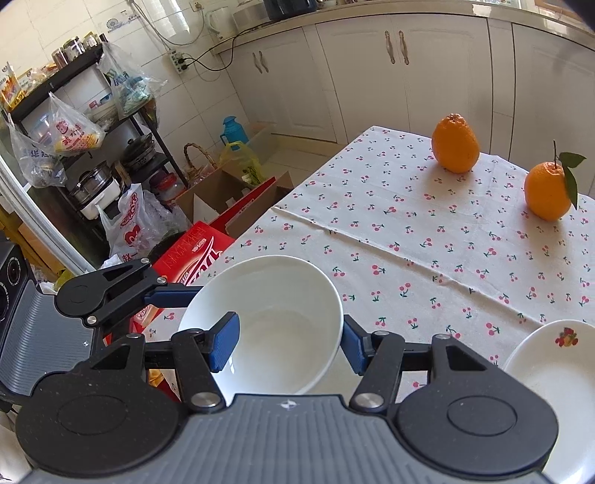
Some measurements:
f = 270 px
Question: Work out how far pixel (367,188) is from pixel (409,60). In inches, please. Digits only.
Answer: 31.9

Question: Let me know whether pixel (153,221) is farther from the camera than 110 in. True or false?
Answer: False

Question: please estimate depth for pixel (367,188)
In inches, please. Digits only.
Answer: 15.9

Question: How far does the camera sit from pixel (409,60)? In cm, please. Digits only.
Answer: 78.0

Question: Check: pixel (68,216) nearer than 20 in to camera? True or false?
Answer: False

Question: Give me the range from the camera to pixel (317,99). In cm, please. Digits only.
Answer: 127.4

